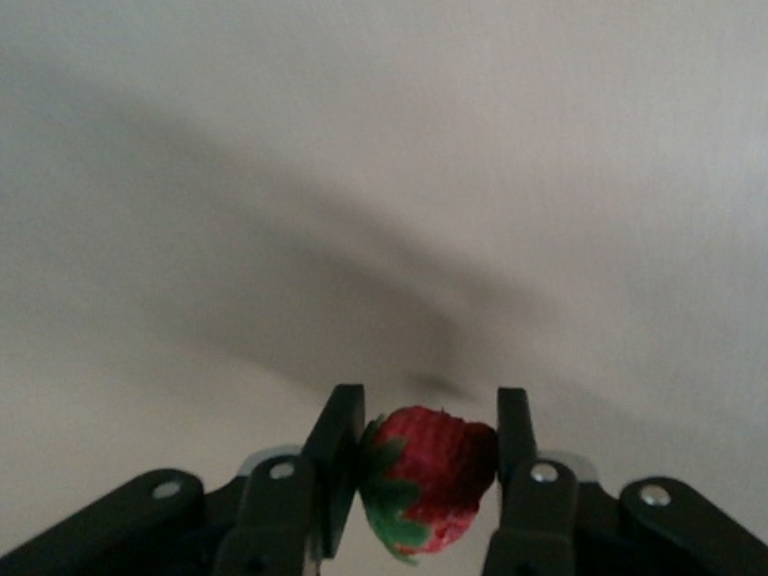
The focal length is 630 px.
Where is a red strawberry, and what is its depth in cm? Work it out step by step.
Pixel: (428, 461)
Edge pixels: (427, 409), (427, 552)
Size in the image = 552 − 409 = 143 px
Physical size ≈ 3.0 cm
Depth = focal length × physical size ÷ size in the image = 630 × 3.0 ÷ 143 = 13.2 cm
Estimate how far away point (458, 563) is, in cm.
19.1
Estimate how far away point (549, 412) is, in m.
0.18
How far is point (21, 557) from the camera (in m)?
0.09
